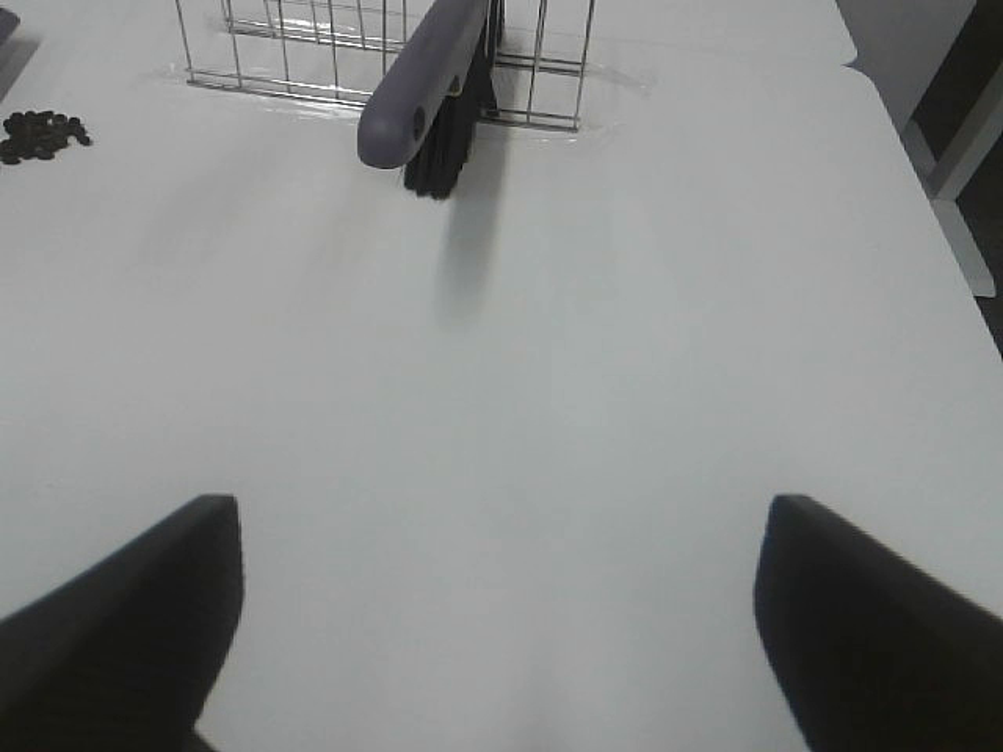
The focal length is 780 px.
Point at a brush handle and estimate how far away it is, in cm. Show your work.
Pixel: (430, 66)
Opposite edges: (396, 62), (444, 94)
Size in pixels = √((444 - 396)² + (94 - 62)²) = 58 px
Physical size ≈ 2.8 cm
Depth = focal length · physical size / size in pixels = 780 · 2.8 / 58 = 37.7 cm
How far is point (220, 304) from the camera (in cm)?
45.4
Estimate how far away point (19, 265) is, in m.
0.462
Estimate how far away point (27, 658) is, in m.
0.073
